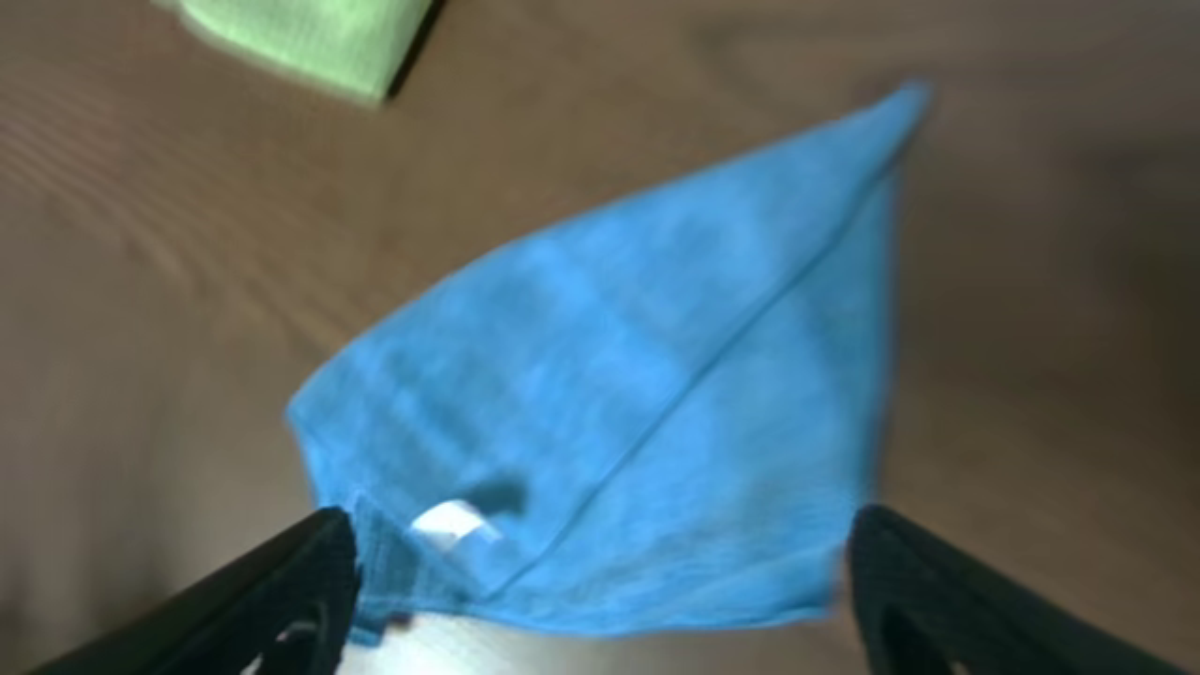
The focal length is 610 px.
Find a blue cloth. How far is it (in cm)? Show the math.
Pixel: (623, 390)
Edges: (580, 215), (741, 625)
Size in the image = sqrt((741 - 580)^2 + (625 - 215)^2) = 440 px
Actual size: about 20.1 cm
Distance from the camera = focal length * actual size / size in the image = 610 * 20.1 / 440 = 27.9 cm
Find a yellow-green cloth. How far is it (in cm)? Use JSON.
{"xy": [334, 44], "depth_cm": 32.5}
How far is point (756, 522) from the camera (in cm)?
26.1
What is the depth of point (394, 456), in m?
0.298
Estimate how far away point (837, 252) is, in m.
0.276
